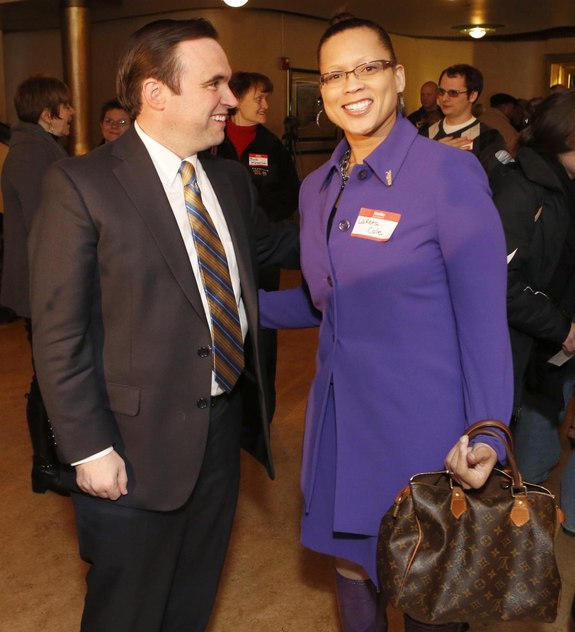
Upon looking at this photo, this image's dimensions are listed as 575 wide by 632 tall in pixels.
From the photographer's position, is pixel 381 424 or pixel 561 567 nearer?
pixel 381 424

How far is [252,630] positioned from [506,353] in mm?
1438

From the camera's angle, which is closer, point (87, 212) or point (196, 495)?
point (87, 212)

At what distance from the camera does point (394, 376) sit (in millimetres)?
1626

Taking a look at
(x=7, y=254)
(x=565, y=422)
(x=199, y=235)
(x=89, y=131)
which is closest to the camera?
(x=199, y=235)

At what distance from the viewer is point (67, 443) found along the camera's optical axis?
156cm

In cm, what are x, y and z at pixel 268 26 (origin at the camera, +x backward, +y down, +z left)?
(-986, -397, 26)

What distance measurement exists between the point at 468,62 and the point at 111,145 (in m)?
13.6

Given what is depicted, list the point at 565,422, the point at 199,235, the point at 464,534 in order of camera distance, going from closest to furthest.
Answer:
1. the point at 464,534
2. the point at 199,235
3. the point at 565,422

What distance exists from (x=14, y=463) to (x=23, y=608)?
1.29m

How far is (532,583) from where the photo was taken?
1.43 meters

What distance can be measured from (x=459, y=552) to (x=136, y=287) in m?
0.87

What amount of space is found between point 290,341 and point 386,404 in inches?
167

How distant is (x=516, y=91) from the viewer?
13.8 meters

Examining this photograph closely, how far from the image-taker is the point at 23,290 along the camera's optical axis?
3.20 m

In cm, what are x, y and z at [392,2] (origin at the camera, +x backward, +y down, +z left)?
(-942, -411, -138)

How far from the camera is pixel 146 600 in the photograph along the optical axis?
5.87ft

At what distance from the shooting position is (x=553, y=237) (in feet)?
8.16

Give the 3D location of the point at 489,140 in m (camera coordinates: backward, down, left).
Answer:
(-4.39, -1.07, -1.23)

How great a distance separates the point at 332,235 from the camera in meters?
1.66

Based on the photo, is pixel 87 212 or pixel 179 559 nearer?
pixel 87 212

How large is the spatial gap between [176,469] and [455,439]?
2.15 ft

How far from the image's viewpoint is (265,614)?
2.49m
